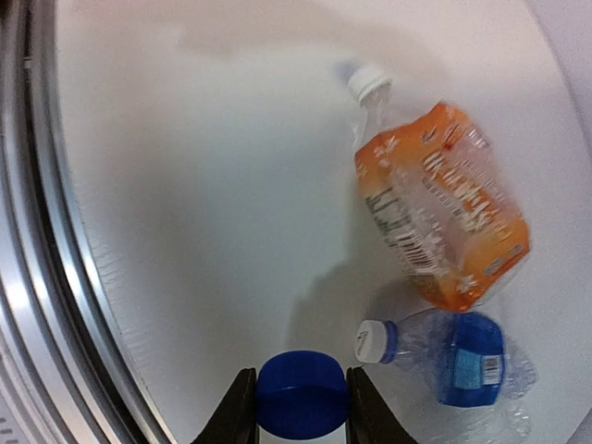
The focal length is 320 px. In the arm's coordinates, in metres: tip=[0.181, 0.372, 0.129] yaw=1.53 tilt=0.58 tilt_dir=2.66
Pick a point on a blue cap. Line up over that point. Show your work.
Blue cap: pixel (302, 392)
Going straight down, the gripper lands at: (301, 383)
Offset right in the image ~ -0.003 m
Offset up in the image ~ 0.004 m
Image right, in the arm's axes = (cos(yaw), sin(yaw)) = (cos(1.53), sin(1.53)) = (0.041, 0.999)
Image up, in the arm's axes = (-sin(yaw), cos(yaw)) = (-0.999, 0.041)
Move = offset right * image right + offset up * image up = -0.003 * (0.041, 0.999) + 0.004 * (-0.999, 0.041) = (-0.004, -0.003) m
New position = tip + move = (0.181, 0.372) + (-0.004, -0.003) = (0.177, 0.369) m
Distance to move = sqrt((-0.004)**2 + (-0.003)**2) = 0.005 m
Already lined up (within 0.02 m)? 0.005 < 0.02, so yes
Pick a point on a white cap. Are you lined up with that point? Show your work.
White cap: pixel (368, 78)
Going straight down, the gripper lands at: (301, 383)
Offset right in the image ~ 0.084 m
Offset up in the image ~ 0.170 m
Image right, in the arm's axes = (cos(yaw), sin(yaw)) = (cos(1.53), sin(1.53)) = (0.041, 0.999)
Image up, in the arm's axes = (-sin(yaw), cos(yaw)) = (-0.999, 0.041)
Move = offset right * image right + offset up * image up = 0.084 * (0.041, 0.999) + 0.170 * (-0.999, 0.041) = (-0.166, 0.091) m
New position = tip + move = (0.181, 0.372) + (-0.166, 0.091) = (0.015, 0.463) m
Distance to move = sqrt((-0.166)**2 + 0.091**2) = 0.189 m
Lined up (within 0.02 m)? 0.189 >= 0.02, so no
